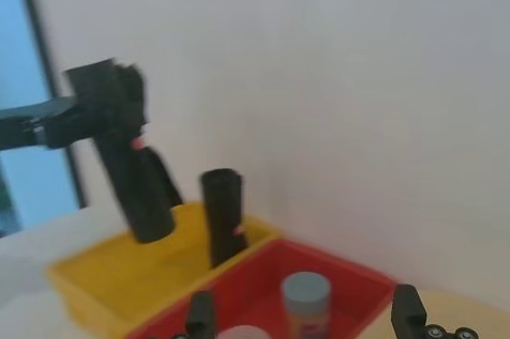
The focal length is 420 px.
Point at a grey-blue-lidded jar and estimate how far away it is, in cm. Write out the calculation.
Pixel: (304, 291)
Edges: (287, 314), (329, 314)
Size in the image = 329 - 287 = 42 px
Physical size: about 4.2 cm
Distance from the camera = focal length * physical size / size in the image = 420 * 4.2 / 42 = 42.0 cm
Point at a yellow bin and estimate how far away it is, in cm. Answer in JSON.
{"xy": [117, 283], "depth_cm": 56.5}
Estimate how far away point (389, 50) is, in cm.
39.0
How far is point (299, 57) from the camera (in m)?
0.455
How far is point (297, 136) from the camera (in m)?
0.497
